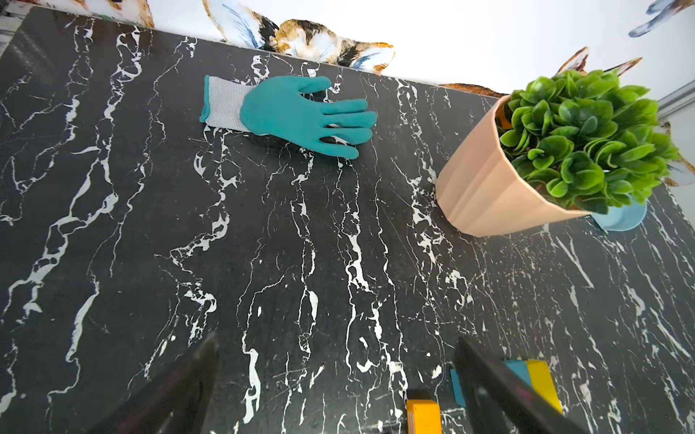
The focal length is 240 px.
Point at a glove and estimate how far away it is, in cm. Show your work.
Pixel: (278, 112)
Edge pixels: (248, 93), (370, 129)
Span in pixels = sqrt((370 - 248)^2 + (129 - 93)^2) = 127 px
True span: about 16.4 cm
Depth = focal length * true span / span in pixels = 240 * 16.4 / 127 = 31.0 cm
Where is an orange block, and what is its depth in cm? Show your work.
Pixel: (423, 409)
Edge pixels: (407, 417), (440, 417)
Span in pixels = 440 - 407 = 33 px
True span: about 3.2 cm
Depth = focal length * true span / span in pixels = 240 * 3.2 / 33 = 23.3 cm
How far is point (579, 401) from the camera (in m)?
0.286
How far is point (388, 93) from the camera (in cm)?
40.3
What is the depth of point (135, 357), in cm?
20.4
